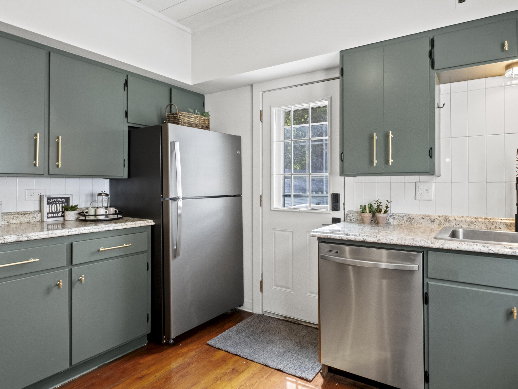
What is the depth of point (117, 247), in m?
2.118
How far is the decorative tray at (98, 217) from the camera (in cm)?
237.1
